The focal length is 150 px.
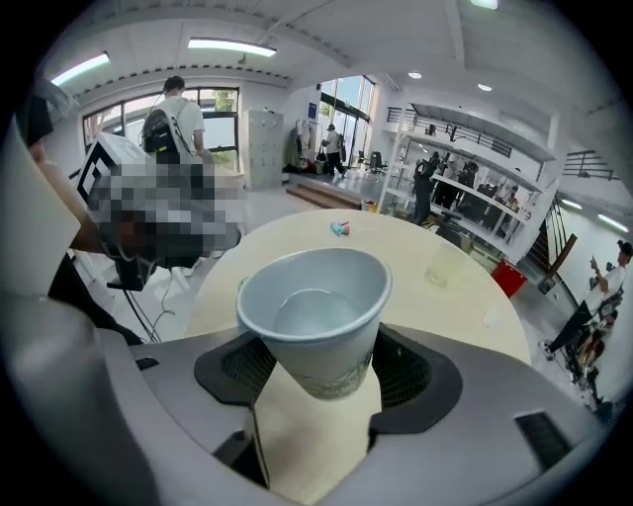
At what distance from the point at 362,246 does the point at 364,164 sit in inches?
274.11

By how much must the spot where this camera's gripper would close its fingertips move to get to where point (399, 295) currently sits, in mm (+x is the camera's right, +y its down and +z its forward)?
(190, 51, 226)

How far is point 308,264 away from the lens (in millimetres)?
98

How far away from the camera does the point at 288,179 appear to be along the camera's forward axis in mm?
4055

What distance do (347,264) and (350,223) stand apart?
538 millimetres

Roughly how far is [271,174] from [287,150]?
3.247ft

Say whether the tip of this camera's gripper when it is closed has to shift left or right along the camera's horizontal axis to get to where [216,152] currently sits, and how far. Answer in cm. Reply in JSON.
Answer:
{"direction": "left", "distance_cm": 258.6}

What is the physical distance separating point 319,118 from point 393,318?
18.124 feet

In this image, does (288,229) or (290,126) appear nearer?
(288,229)

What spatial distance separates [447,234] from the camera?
1159 mm

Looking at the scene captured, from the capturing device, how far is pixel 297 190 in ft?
10.922

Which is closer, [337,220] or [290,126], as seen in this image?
[337,220]

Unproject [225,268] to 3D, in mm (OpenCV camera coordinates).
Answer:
(-254, 41, 341)

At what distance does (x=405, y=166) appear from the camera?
1.568 m

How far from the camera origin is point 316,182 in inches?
138.63

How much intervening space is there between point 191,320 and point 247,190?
151.75 inches

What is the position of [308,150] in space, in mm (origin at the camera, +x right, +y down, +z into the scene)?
(-455, -2960, 3833)

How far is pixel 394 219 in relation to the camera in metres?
0.717

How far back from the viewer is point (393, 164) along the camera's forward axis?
1.647 m

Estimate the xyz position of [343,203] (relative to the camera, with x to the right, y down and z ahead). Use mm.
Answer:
(382, -941, 2752)

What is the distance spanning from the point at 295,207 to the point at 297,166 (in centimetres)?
198.9

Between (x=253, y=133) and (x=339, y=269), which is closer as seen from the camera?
(x=339, y=269)

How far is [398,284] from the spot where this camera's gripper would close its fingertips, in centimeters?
32.5

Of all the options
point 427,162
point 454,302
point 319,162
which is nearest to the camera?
point 454,302

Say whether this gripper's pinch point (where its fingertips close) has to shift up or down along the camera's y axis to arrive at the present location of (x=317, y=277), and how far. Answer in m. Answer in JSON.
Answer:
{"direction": "up", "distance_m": 0.036}

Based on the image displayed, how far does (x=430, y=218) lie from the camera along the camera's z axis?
151.6cm

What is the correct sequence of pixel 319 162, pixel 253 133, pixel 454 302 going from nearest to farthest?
pixel 454 302
pixel 253 133
pixel 319 162
